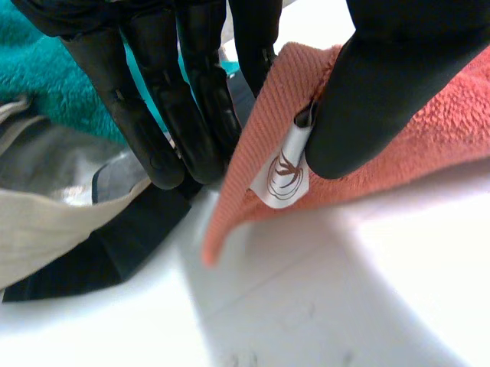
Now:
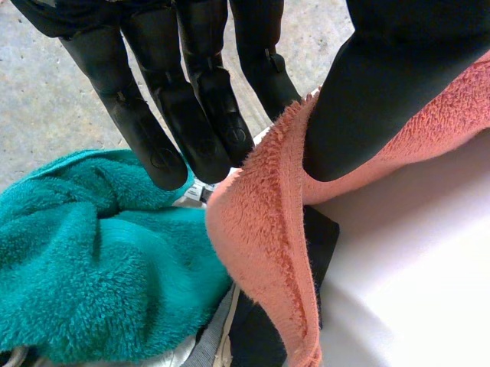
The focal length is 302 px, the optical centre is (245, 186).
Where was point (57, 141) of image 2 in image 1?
out of view
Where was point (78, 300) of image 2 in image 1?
[71, 68]
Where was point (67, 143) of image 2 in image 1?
out of view
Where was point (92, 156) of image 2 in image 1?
out of view
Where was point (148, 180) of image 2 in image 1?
hidden
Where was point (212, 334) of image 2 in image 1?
hidden
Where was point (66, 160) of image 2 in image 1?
out of view
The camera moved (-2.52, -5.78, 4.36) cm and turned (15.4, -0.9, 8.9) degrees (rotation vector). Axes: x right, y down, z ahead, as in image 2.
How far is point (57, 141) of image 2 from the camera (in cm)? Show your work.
Match in image 1: out of view, so can't triangulate
Estimated depth ≈ 49.2 cm
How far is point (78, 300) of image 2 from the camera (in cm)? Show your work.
Match in image 1: (71, 68)
Lens distortion: small
Without the rotation = (71, 68) rotated by (-15.4, 0.9, -8.9) degrees = (77, 180)
Shift in y = 180 - 300 = -120 px
Pixels from centre = 180 - 186 = -6 px
Depth = (focal length · move down - pixels from centre · move ahead) / shift = (302 · (-5.78) - (-6) · 4.36) / (-120) = (-1745.56 - (-26.16)) / (-120) = -1719.4 / (-120) = 14.3 cm
